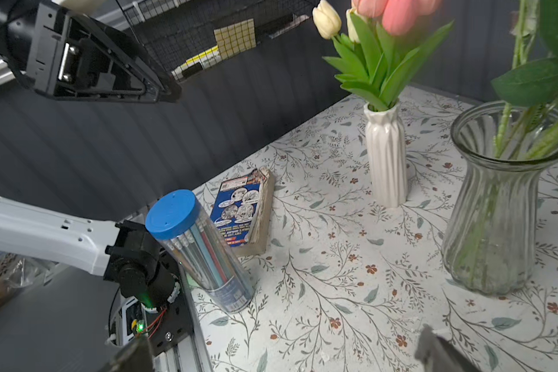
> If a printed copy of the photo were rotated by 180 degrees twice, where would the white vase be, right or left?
right
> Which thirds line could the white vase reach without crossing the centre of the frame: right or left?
right
